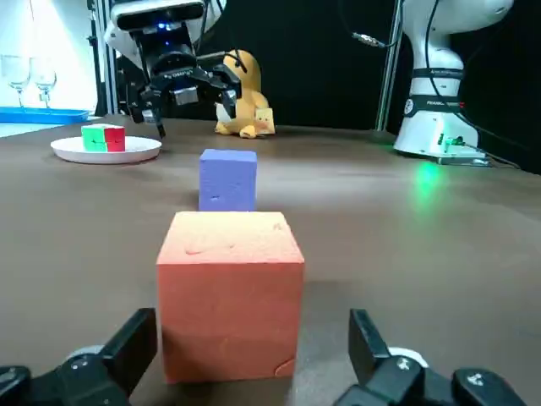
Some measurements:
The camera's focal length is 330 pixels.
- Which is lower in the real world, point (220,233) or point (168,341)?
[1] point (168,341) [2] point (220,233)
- [1]
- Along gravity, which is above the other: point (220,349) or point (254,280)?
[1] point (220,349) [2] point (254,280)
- [2]
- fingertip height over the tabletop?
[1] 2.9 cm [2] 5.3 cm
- [1]
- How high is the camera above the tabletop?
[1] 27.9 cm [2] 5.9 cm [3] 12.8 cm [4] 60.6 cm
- [3]
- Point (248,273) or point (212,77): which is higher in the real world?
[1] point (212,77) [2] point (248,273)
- [1]
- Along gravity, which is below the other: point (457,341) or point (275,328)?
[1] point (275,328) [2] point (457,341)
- [2]
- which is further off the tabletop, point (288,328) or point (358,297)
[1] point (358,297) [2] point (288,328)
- [2]
